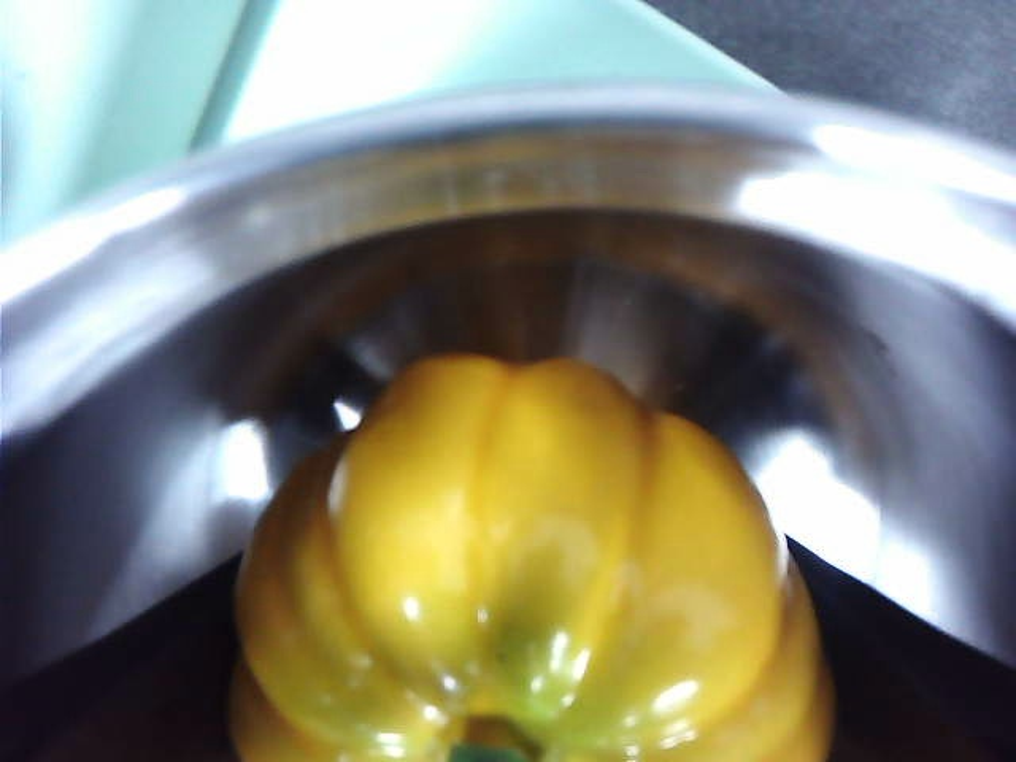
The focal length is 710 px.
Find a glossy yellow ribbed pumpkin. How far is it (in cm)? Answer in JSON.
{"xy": [531, 559], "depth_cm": 7.6}
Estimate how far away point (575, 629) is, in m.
0.074
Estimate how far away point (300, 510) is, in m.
0.085
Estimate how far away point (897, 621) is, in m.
0.087
